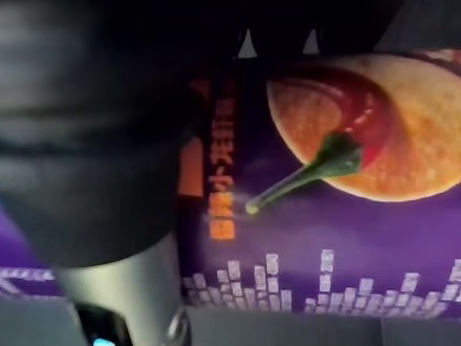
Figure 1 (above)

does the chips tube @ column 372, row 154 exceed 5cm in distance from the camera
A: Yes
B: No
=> A
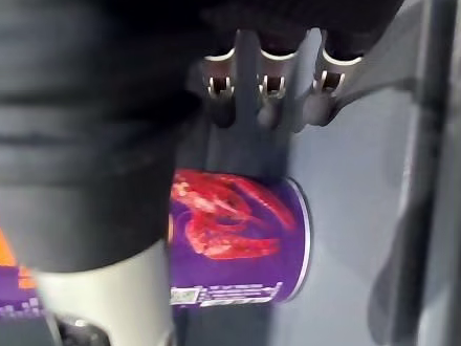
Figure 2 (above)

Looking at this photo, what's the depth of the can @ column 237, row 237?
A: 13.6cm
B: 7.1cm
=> A
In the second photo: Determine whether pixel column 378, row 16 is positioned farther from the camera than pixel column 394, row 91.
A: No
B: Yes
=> A
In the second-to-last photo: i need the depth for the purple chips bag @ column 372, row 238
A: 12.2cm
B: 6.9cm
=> B
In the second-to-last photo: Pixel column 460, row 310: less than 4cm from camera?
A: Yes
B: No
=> B
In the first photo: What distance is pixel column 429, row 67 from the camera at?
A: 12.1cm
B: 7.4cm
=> B
